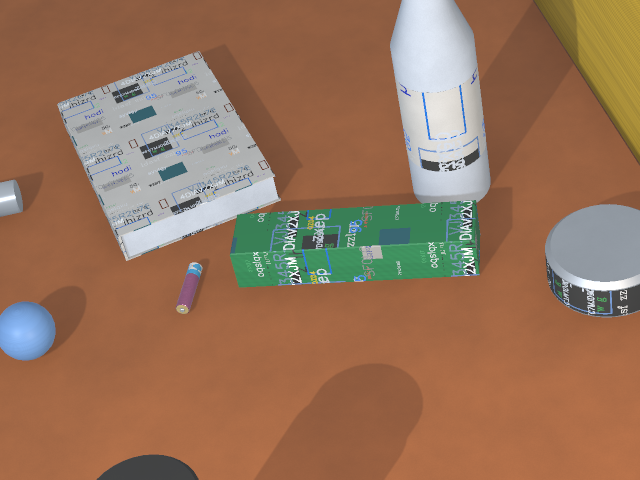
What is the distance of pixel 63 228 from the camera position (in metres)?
1.22

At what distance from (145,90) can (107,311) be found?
23.2cm

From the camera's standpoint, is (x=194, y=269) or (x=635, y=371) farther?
(x=194, y=269)

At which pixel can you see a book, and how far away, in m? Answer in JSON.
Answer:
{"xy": [167, 154], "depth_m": 1.221}

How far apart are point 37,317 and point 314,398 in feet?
0.69

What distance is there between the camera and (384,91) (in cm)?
127.7

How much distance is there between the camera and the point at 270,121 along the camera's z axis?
1.27 m

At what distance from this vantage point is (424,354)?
105.9 centimetres

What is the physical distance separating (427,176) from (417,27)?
13.2 cm

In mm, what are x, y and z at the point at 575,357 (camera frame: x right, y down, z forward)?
(173, 80, 1034)

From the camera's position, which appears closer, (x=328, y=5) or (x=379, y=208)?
(x=379, y=208)

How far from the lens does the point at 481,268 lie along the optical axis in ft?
3.64

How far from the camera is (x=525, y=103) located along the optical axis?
123.6 centimetres

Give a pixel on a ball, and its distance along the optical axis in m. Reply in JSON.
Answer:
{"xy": [26, 331], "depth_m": 1.088}

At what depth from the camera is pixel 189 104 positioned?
1264mm

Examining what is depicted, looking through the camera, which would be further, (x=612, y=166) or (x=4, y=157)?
(x=4, y=157)

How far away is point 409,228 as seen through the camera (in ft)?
3.61

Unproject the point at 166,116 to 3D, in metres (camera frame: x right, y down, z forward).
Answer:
(-0.126, -0.102, 1.257)

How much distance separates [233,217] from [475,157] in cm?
19.7
